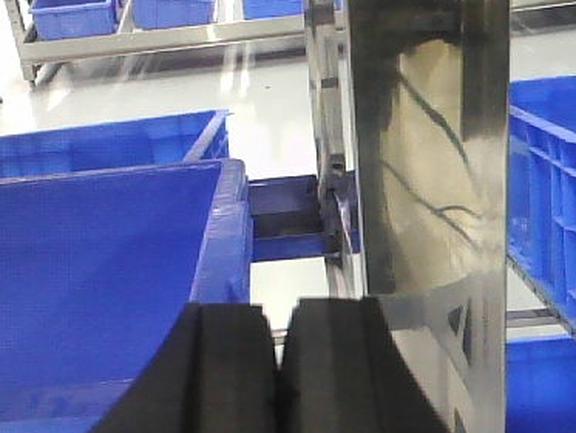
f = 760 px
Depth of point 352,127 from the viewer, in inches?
About 7.4 inches
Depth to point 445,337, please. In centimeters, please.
About 21.0 centimeters
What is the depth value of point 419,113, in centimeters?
About 18.1 centimeters
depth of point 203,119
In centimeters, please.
About 94.1 centimeters
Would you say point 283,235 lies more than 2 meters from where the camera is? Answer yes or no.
No
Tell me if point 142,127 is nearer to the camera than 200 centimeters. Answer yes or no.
Yes
